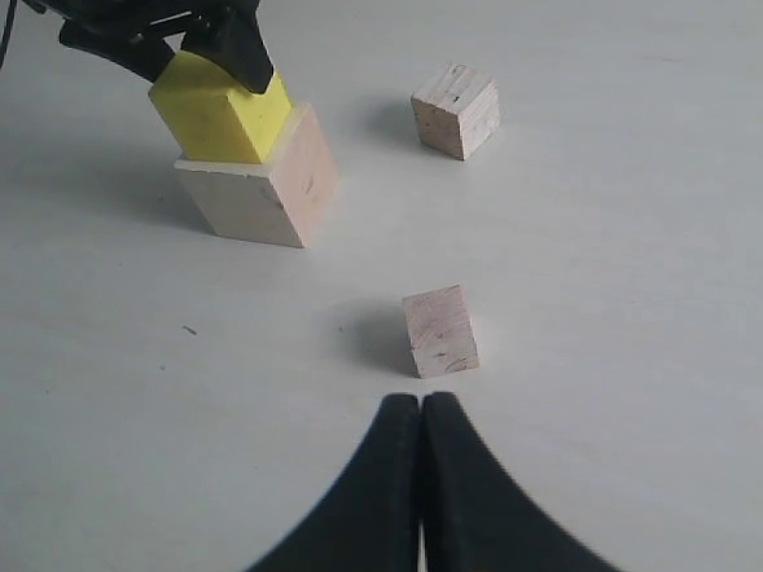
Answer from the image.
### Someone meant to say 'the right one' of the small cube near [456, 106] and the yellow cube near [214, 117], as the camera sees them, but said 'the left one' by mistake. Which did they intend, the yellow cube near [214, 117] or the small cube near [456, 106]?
The small cube

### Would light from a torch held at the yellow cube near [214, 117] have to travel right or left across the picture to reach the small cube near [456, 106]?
Right

